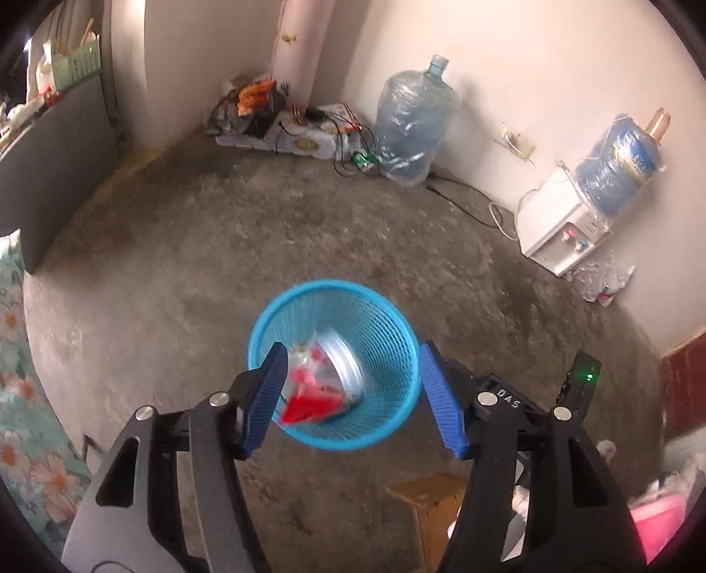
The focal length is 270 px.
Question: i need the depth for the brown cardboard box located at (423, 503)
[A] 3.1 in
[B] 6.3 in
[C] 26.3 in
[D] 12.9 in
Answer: [D]

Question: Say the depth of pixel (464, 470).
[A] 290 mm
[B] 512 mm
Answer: [B]

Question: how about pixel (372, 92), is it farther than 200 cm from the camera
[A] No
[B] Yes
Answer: [A]

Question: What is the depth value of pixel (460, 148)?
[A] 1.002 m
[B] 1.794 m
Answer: [A]

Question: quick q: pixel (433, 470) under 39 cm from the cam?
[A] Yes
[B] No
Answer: [B]

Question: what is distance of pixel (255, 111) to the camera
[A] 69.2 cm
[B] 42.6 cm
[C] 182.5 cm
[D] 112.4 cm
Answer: [A]

